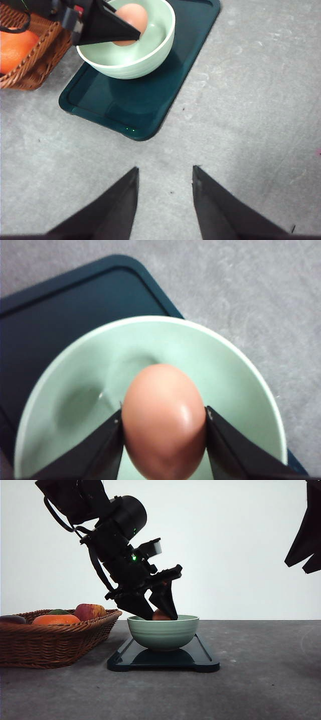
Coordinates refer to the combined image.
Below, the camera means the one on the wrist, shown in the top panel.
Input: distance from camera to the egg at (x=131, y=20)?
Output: About 11.5 inches
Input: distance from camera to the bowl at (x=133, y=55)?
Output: About 13.5 inches
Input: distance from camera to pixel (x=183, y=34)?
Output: About 13.9 inches
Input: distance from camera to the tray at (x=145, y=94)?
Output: About 12.4 inches
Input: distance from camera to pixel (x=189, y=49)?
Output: About 13.2 inches
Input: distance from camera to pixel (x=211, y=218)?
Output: About 3.4 inches
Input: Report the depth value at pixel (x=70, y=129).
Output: About 12.5 inches
